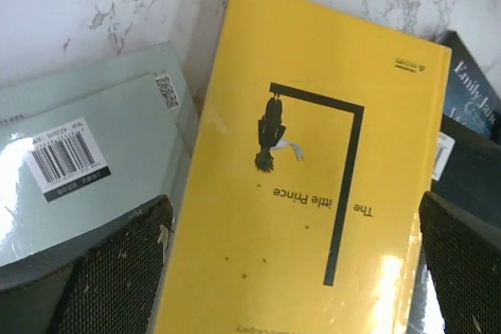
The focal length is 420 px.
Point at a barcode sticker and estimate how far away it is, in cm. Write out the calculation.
Location: (66, 160)
Endpoints: (51, 129), (78, 188)
Size in pixels = √((78 − 51)² + (188 − 129)²) = 65 px
Real size ≈ 3.3 cm
Depth = focal length × real size / size in pixels = 420 × 3.3 / 65 = 21.3 cm
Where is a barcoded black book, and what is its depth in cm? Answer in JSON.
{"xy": [478, 176], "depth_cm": 29.0}
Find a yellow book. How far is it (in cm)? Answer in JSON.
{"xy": [289, 281], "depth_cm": 23.6}
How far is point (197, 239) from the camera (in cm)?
22.5
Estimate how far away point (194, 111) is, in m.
0.242
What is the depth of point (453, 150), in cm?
28.7
